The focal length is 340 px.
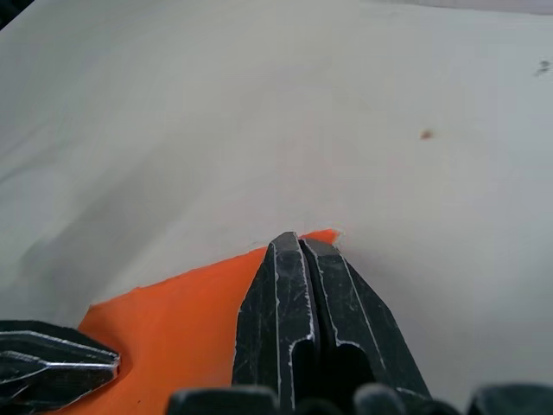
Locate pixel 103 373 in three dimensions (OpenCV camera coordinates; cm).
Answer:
(-5.8, 5.7, 11.2)

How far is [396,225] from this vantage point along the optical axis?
0.336 ft

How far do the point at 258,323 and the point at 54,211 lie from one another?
0.575 feet

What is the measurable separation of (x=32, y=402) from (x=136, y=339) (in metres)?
0.035

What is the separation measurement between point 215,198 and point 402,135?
0.075 metres

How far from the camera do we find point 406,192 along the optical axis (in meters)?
0.106

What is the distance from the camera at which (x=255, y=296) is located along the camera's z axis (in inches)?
2.78

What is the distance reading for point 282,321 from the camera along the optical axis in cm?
6.1

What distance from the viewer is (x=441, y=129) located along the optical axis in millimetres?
112

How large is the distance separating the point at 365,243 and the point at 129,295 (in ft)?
0.306

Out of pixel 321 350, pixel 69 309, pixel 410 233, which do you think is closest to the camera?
pixel 321 350

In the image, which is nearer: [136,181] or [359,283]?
[359,283]

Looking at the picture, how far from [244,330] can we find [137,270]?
8.9 centimetres

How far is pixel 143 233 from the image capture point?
0.148 m

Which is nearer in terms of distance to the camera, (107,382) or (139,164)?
(107,382)

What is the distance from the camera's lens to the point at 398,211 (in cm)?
10.4

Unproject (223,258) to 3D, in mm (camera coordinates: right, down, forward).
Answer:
(-19, 19, 122)

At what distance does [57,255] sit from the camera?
16.7 cm

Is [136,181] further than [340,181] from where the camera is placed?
Yes

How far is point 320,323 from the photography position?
0.208ft

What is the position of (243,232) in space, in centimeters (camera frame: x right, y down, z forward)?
(-1.2, 1.0, 12.5)

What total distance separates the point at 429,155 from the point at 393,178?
14 mm

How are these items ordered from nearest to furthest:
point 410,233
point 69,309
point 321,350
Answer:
point 321,350
point 410,233
point 69,309
